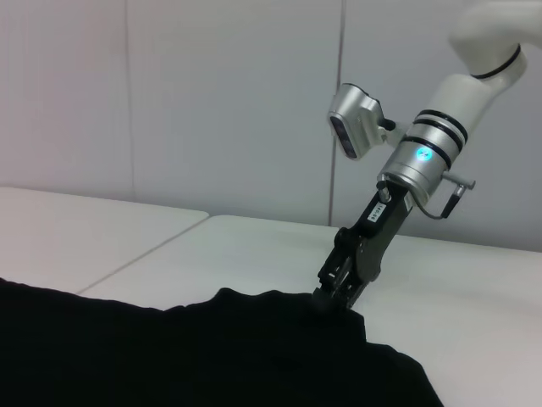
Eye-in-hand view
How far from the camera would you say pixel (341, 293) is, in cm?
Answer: around 48.6 centimeters
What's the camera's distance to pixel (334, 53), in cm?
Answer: around 78.4 centimeters
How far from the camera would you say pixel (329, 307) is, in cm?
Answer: around 47.7 centimeters
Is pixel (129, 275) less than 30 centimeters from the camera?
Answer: no
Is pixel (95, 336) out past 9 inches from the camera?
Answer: yes
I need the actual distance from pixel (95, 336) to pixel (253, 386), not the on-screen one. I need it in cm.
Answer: around 15.5 centimeters
